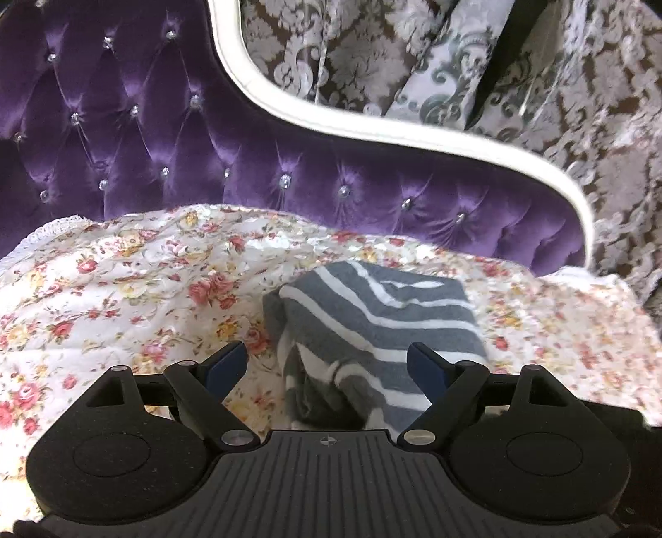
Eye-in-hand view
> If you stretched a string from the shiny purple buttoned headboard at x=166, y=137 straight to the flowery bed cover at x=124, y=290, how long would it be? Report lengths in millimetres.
253
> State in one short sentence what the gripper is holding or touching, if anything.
The gripper does not appear to be holding anything.
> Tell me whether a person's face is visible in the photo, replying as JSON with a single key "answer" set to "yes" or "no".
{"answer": "no"}
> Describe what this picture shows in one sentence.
A black gripper faces a bed with a floral cover, a crumpled grey and white striped cloth lying on it, and a purple tufted headboard with a white frame in front of patterned curtains.
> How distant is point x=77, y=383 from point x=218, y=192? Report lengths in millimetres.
343
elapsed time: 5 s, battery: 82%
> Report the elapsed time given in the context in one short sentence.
The elapsed time is 5 s.
